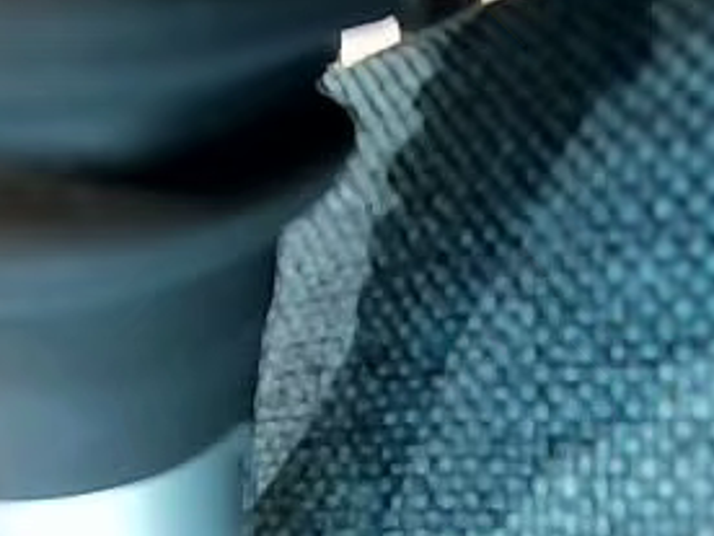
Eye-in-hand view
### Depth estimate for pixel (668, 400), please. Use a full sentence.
As far as I can tell, pixel (668, 400) is 7.3 centimeters from the camera.

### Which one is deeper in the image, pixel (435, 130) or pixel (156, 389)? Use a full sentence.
Between pixel (156, 389) and pixel (435, 130), the object deeper in the scene is pixel (435, 130).

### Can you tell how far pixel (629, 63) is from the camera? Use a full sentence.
Looking through the camera, pixel (629, 63) is about 7.7 centimeters away.

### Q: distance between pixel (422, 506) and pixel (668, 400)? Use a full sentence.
The distance from pixel (422, 506) to pixel (668, 400) is 2.7 centimeters.

